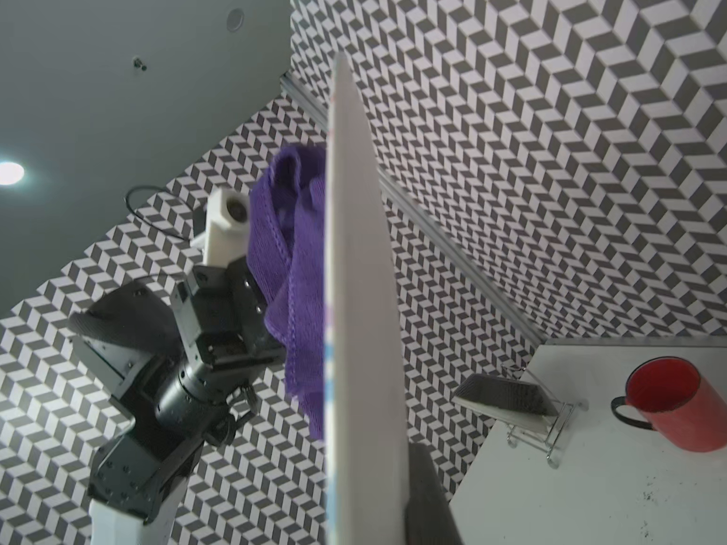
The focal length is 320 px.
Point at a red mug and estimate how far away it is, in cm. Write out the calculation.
Location: (684, 409)
Edges: (665, 436), (696, 367)
Size in the image = sqrt((696 - 665)^2 + (436 - 367)^2) = 76 px
Real size: about 9.1 cm
Distance from the camera = focal length * real size / size in the image = 320 * 9.1 / 76 = 38.3 cm
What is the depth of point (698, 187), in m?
0.379
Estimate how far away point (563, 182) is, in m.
0.494
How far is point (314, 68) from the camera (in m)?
0.718
